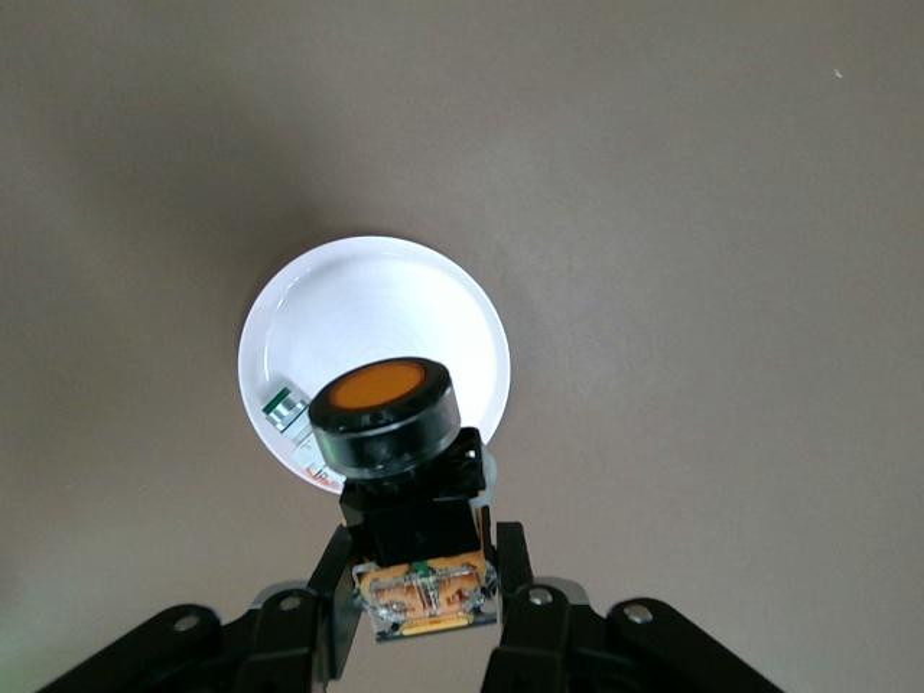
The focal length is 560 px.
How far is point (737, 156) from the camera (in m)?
0.378
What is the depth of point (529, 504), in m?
0.423
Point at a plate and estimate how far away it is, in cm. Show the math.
Pixel: (419, 296)
Opposite edges: (243, 398), (495, 312)
Apparent size = √((495 - 243)² + (398 - 312)²) = 266 px
Real size ≈ 18.1 cm
Distance = focal length · real size / apparent size = 560 · 18.1 / 266 = 38.1 cm
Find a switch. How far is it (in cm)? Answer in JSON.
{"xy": [381, 419], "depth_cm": 12.3}
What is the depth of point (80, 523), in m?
0.408
